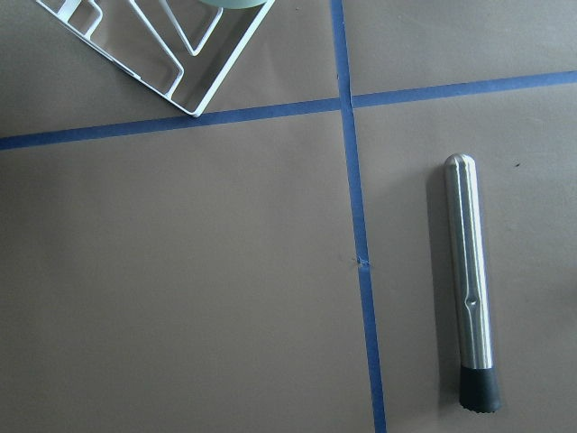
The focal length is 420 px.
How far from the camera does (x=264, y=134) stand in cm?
34.4

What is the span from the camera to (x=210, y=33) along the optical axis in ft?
1.100

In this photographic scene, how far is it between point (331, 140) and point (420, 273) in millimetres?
135

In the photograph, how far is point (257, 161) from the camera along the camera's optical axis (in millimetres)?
345

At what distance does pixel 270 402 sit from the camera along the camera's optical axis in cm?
35.9

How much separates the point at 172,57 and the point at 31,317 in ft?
0.802

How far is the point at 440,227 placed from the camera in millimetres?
351

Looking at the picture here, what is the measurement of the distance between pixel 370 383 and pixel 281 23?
0.309 m

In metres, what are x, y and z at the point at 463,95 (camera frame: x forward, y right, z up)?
(0.344, 0.143, 0.101)

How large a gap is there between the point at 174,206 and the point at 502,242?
27.6 cm

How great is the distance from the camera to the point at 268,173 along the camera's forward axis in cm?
34.6

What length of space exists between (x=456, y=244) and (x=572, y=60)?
17.9 centimetres

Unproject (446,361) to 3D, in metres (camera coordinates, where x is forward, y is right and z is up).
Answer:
(0.359, 0.135, -0.122)

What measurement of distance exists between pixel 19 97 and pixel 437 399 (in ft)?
1.413

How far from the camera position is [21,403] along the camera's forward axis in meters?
0.357

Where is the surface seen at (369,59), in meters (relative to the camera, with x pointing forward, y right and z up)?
(0.341, 0.065, 0.130)

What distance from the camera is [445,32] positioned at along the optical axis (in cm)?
34.0

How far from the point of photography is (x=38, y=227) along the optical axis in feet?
1.138
